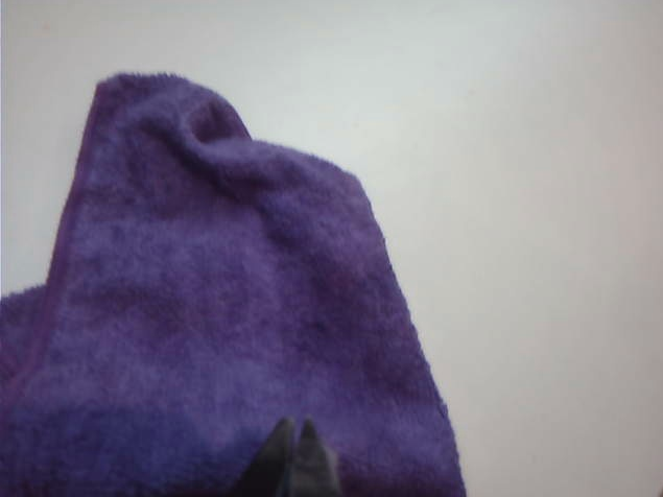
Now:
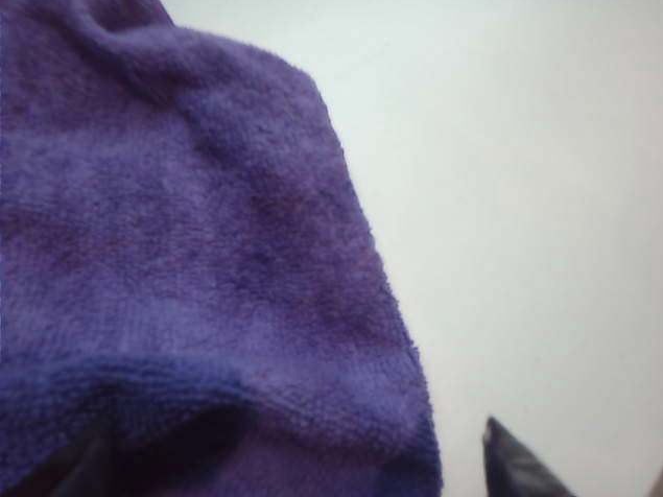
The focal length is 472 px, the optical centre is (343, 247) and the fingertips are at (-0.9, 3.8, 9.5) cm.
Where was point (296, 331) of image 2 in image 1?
[347, 388]
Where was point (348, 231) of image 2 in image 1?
[390, 307]
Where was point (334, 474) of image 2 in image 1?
out of view
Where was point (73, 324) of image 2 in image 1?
[178, 378]
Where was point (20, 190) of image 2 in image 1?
[136, 270]
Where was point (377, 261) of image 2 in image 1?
[413, 332]
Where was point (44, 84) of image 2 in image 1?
[150, 182]
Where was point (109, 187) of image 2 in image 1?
[202, 268]
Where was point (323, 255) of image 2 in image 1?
[370, 326]
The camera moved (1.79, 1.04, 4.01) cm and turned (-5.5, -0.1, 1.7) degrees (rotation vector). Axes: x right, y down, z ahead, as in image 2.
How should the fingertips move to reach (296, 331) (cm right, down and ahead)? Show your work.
Match in image 1: (347, 388)
Lens distortion: small
Corrected for the turn = (347, 388) rotated by (5.5, 0.1, -1.7) degrees = (351, 340)
Parallax in x = 351 - 296 = 55 px
Pixels from centre = 351 - 343 = 8 px
Depth = (focal length × move right - pixels from centre × move ahead) / parallax = (472 × 1.79 - 8 × 4.01) / 55 = (844.88 - 32.08) / 55 = 812.8 / 55 = 14.8 cm
Right of the camera = (x - centre x) × depth / focal length = (296 - 343) × 14.8 / 472 = -1.5 cm
Down from the camera = (y - centre y) × depth / focal length = (331 - 247) × 14.8 / 472 = 2.6 cm
Offset = (right, down, depth) - fingertips = (-1.5, 2.6, 14.8) - (-0.9, 3.8, 9.5) = (-0.6, -1.2, 5.3) cm
Would closing now pinch that exact spot? no
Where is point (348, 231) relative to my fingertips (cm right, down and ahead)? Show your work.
Match in image 1: (390, 307)
Lens distortion: small
Corrected for the turn = (390, 307) rotated by (5.5, 0.1, -1.7) degrees = (392, 260)
Parallax in x = 392 - 348 = 44 px
Pixels from centre = 392 - 343 = 49 px
Depth = (focal length × move right - pixels from centre × move ahead) / parallax = (472 × 1.79 - 49 × 4.01) / 44 = (844.88 - 196.49) / 44 = 648.39 / 44 = 14.7 cm
Right of the camera = (x - centre x) × depth / focal length = (348 - 343) × 14.7 / 472 = 0.2 cm
Down from the camera = (y - centre y) × depth / focal length = (231 - 247) × 14.7 / 472 = -0.5 cm
Offset = (right, down, depth) - fingertips = (0.2, -0.5, 14.7) - (-0.9, 3.8, 9.5) = (1.1, -4.3, 5.2) cm
Would closing now pinch that exact spot? no
